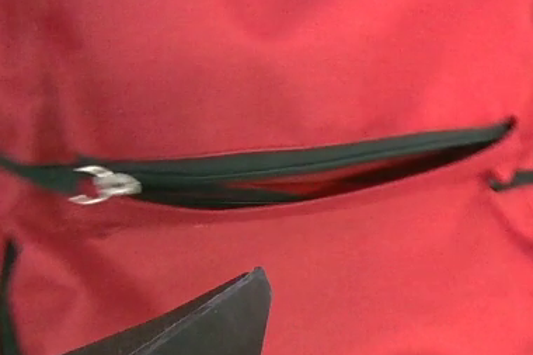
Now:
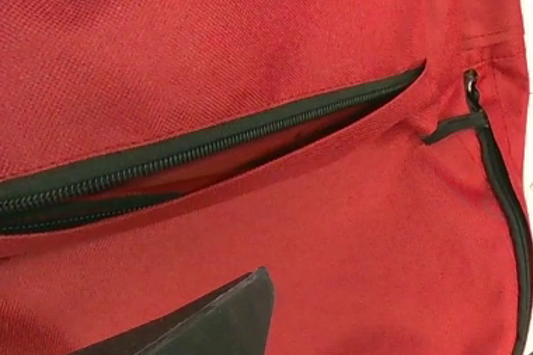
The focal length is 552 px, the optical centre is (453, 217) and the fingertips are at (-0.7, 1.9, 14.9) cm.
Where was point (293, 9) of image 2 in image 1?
[429, 55]
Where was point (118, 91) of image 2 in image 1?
[286, 101]
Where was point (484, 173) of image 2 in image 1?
out of view
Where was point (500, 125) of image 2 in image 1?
out of view
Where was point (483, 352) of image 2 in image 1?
out of view
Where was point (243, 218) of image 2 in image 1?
[330, 228]
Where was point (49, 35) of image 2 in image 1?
[247, 43]
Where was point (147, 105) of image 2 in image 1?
[303, 117]
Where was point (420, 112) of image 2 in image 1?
[501, 162]
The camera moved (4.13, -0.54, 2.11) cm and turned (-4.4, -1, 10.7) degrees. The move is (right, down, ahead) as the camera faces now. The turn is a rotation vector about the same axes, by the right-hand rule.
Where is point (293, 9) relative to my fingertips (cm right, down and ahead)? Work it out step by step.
In image 1: (429, 55)
Lens distortion: small
Without the rotation = (429, 55) rotated by (4.4, 1, -10.7) degrees = (404, 15)
Shift in x = 404 - 293 = 111 px
Pixels from centre = 404 - 453 = -49 px
Depth = (focal length * move right - pixels from centre * move ahead) / shift = (552 * 4.13 - (-49) * 2.11) / 111 = (2279.76 - (-103.39)) / 111 = 2383.15 / 111 = 21.5 cm
Right of the camera = (x - centre x) * depth / focal length = (293 - 453) * 21.5 / 552 = -6.2 cm
Down from the camera = (y - centre y) * depth / focal length = (9 - 217) * 21.5 / 552 = -8.1 cm
Offset = (right, down, depth) - fingertips = (-6.2, -8.1, 21.5) - (-0.7, 1.9, 14.9) = (-5.5, -10.0, 6.6) cm
Is that point where the fingertips would close? no
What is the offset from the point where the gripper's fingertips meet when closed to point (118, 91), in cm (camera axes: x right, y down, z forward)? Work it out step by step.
In image 1: (286, 101)
Lens distortion: small
Without the rotation = (286, 101) rotated by (4.4, 1, -10.7) degrees = (271, 90)
Shift in x = 271 - 118 = 153 px
Pixels from centre = 271 - 453 = -182 px
Depth = (focal length * move right - pixels from centre * move ahead) / shift = (552 * 4.13 - (-182) * 2.11) / 153 = (2279.76 - (-384.02)) / 153 = 2663.78 / 153 = 17.4 cm
Right of the camera = (x - centre x) * depth / focal length = (118 - 453) * 17.4 / 552 = -10.6 cm
Down from the camera = (y - centre y) * depth / focal length = (91 - 217) * 17.4 / 552 = -4.0 cm
Offset = (right, down, depth) - fingertips = (-10.6, -4.0, 17.4) - (-0.7, 1.9, 14.9) = (-9.9, -5.9, 2.5) cm
Is that point where the fingertips would close? no
